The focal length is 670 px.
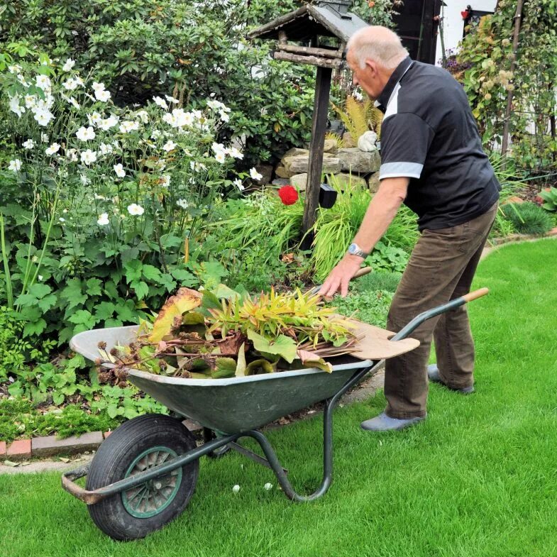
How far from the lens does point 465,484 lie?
255 cm

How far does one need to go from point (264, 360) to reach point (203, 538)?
2.15 ft

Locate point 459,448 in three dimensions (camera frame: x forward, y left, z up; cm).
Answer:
(285, -77, -73)

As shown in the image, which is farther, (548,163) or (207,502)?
(548,163)

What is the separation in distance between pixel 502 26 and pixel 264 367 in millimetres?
6610

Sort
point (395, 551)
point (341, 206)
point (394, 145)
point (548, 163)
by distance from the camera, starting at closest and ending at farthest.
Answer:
point (395, 551), point (394, 145), point (341, 206), point (548, 163)

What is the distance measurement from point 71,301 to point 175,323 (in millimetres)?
1243

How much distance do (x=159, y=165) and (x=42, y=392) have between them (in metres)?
1.29

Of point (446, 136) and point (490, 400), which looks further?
point (490, 400)

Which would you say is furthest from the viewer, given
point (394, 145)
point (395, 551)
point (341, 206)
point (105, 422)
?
point (341, 206)

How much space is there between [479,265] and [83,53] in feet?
13.7

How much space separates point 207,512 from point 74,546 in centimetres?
48

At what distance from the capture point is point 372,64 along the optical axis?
2.70 metres

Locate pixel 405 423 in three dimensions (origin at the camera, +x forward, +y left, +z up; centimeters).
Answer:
(310, -59, -67)

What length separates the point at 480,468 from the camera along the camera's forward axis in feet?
8.80

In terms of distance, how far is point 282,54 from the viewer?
181 inches

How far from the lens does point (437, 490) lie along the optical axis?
251 cm

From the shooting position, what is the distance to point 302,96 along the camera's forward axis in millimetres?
6883

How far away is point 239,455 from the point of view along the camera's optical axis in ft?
9.51

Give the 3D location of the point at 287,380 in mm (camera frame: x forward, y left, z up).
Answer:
(2180, -30, -334)

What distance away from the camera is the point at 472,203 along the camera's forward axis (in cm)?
285

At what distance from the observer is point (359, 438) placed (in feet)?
9.93

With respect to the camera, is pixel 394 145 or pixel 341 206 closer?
pixel 394 145
